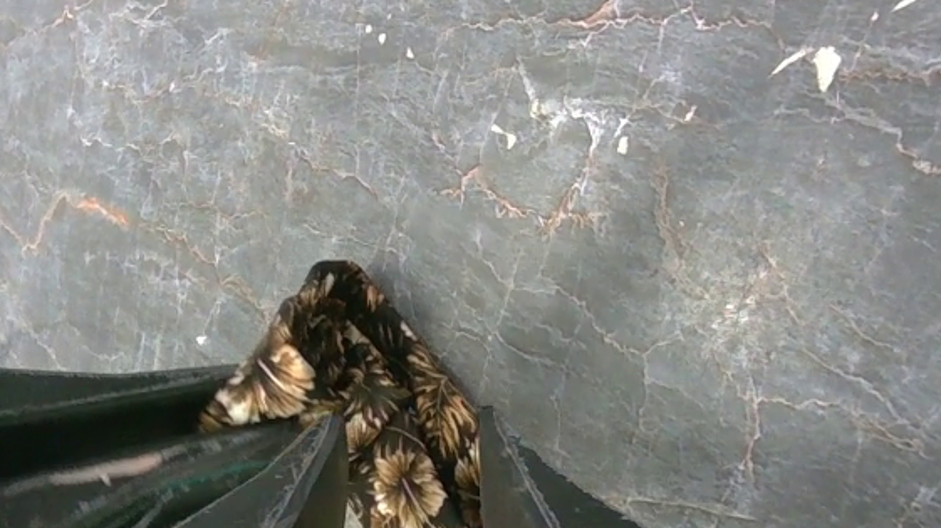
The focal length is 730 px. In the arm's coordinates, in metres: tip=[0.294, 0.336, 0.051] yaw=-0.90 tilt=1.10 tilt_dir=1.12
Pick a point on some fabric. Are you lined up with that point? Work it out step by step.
Fabric: pixel (341, 361)
Where the gripper would land if lowered vertically: (523, 420)
Gap right in the image: about -0.045 m
Gap up in the image: about 0.015 m
Image right, in the arm's axes = (cos(yaw), sin(yaw)) = (cos(-0.90), sin(-0.90)) = (0.622, -0.783)
Image up, in the arm's axes = (-sin(yaw), cos(yaw)) = (0.783, 0.622)
Move = gap right * image right + gap up * image up = -0.045 * (0.622, -0.783) + 0.015 * (0.783, 0.622) = (-0.016, 0.045) m
New position = tip + move = (0.294, 0.336) + (-0.016, 0.045) = (0.278, 0.381) m
Length of the move = sqrt((-0.016)^2 + 0.045^2) = 0.048 m
Lined up (within 0.02 m)? 0.048 >= 0.02, so no
